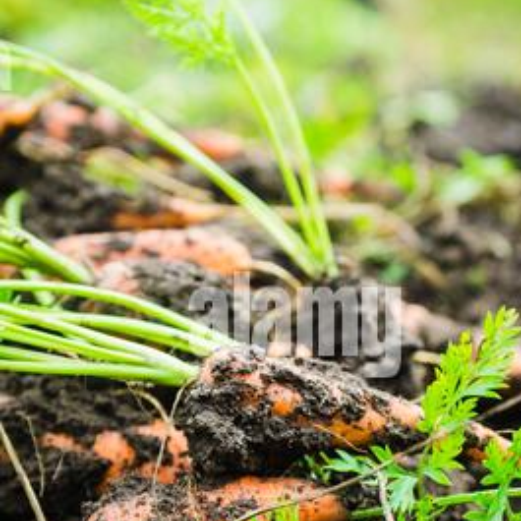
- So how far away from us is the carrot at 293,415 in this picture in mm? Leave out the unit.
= 605
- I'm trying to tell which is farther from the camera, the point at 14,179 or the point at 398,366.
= point at 14,179
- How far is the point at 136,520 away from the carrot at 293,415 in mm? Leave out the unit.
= 85
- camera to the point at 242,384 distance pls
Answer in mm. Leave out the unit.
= 602
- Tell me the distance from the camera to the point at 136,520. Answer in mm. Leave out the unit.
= 596
